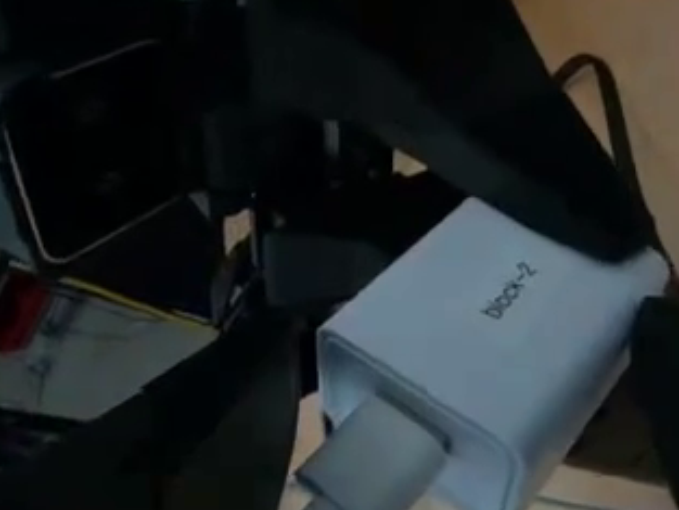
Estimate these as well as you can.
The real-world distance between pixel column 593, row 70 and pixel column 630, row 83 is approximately 0.03 meters.
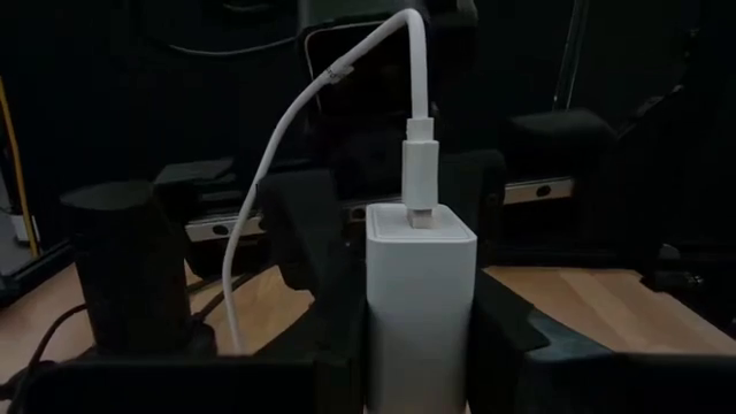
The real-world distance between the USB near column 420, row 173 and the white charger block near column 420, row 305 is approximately 0.03 meters.
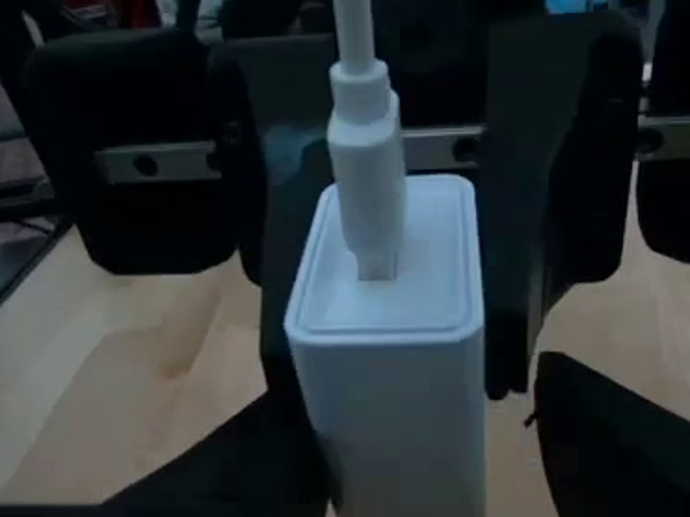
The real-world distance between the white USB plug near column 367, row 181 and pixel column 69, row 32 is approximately 0.60 meters.
